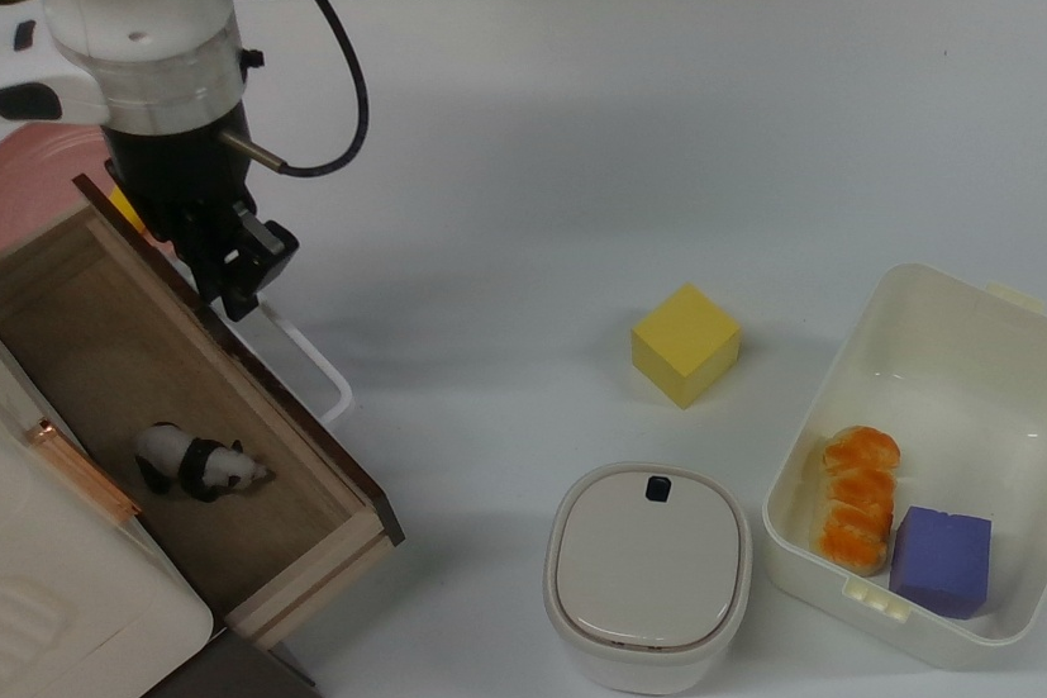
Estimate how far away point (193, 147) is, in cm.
60.0
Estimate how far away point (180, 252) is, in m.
0.711
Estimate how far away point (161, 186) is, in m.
0.615
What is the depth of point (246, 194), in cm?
65.1
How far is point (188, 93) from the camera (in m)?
0.566
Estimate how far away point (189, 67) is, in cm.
55.5
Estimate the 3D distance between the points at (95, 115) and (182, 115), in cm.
4.1
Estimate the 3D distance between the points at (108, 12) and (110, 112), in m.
0.061
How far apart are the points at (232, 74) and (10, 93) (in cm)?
10.2
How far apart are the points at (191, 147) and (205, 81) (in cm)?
4.6
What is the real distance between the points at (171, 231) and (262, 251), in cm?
7.2
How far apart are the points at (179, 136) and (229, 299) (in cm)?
15.0
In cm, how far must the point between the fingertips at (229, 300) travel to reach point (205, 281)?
2.0
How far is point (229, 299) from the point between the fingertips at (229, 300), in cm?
2.9
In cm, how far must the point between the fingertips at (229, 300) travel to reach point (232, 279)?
5.3
